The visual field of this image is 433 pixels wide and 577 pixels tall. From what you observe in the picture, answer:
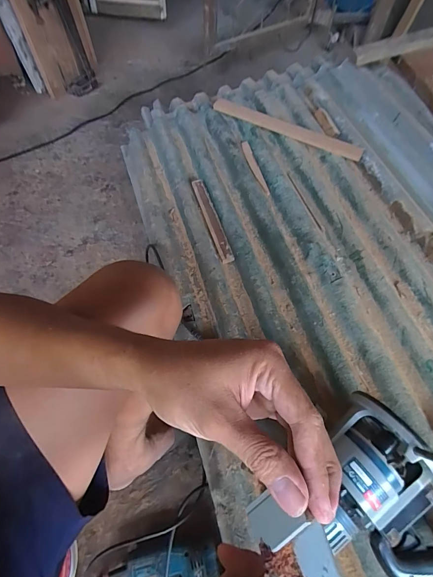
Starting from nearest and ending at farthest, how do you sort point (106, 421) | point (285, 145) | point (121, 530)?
point (106, 421) < point (121, 530) < point (285, 145)

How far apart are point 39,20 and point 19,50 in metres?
0.16

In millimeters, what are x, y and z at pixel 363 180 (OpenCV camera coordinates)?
(391, -284, 832)

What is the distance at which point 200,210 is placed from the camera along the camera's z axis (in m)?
0.83

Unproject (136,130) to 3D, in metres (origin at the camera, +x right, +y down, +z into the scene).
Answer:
(-0.260, -0.515, 1.052)

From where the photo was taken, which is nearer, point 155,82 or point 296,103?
point 296,103

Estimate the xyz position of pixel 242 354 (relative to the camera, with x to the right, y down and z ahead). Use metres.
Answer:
(0.017, 0.043, 0.203)

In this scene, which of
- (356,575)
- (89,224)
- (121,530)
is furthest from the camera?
(89,224)

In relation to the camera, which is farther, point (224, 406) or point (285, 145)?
point (285, 145)

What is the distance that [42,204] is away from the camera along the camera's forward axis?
1.12m

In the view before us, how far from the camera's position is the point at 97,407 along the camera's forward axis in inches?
15.50

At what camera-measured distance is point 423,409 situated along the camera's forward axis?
580mm

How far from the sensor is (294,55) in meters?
1.93

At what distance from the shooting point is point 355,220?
77.9 centimetres

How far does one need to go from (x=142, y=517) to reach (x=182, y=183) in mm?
795

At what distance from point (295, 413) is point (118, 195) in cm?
114.0

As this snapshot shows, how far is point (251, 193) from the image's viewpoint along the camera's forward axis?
0.82 m

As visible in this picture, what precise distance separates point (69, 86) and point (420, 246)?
1.65 metres

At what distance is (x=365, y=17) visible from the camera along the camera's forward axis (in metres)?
1.83

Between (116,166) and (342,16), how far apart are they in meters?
1.66

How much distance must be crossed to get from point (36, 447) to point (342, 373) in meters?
0.50

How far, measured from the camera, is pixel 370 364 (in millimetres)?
614
